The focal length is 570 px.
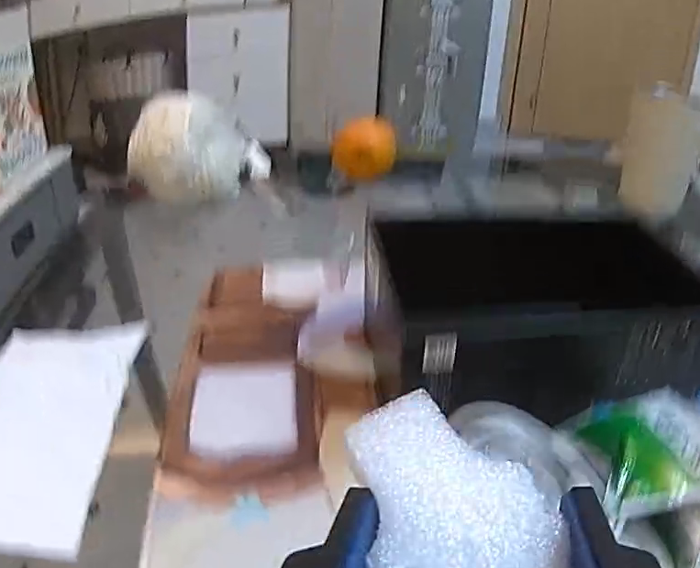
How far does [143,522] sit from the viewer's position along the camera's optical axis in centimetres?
22.6

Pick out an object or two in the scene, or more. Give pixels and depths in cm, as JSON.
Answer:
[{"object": "black bin", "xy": [550, 297], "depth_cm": 34.9}, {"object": "table mat", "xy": [238, 555], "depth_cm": 21.0}]

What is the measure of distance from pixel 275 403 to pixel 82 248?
0.944ft

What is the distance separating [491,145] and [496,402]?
215.0cm

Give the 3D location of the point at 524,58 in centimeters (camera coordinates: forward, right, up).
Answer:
(222.0, 70.0, 99.7)

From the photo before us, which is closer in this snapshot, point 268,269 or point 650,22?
point 268,269

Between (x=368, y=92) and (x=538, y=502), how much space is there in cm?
185.3

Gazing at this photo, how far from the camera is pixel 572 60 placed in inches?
87.22

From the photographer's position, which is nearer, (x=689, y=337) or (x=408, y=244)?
(x=689, y=337)

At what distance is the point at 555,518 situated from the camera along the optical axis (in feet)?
0.335

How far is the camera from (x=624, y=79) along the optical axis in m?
2.256

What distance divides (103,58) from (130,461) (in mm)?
2230

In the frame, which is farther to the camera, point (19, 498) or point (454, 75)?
point (454, 75)

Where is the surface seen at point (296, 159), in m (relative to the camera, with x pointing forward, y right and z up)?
(0.641, -0.064, 0.143)

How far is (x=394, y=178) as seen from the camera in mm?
588

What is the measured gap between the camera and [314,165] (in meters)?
0.620

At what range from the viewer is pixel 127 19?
165.1cm

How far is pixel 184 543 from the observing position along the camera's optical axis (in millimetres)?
215
